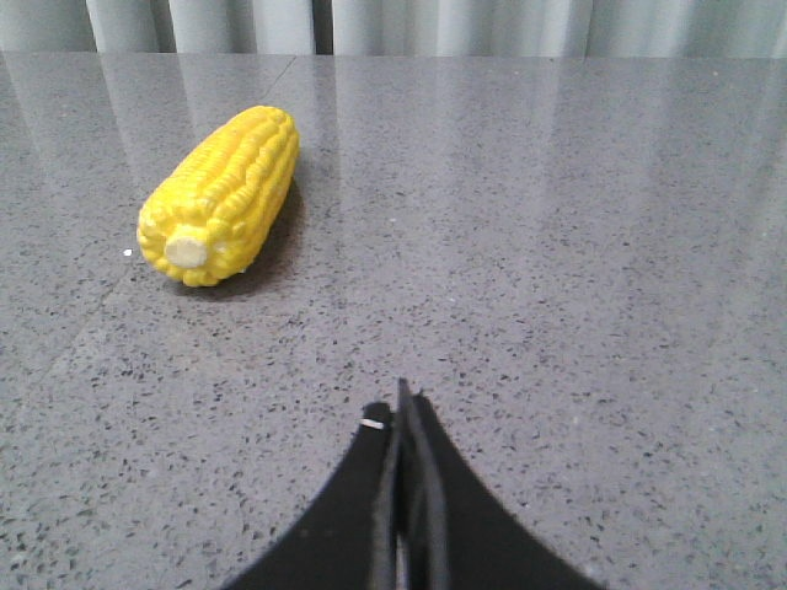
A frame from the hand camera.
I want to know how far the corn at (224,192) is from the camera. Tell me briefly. About 24.8 centimetres.
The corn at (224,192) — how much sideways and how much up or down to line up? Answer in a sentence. The move is 7.1 centimetres to the left and 1.8 centimetres up.
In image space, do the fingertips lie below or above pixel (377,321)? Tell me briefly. In the photo, the fingertips are below pixel (377,321).
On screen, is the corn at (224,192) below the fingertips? No.
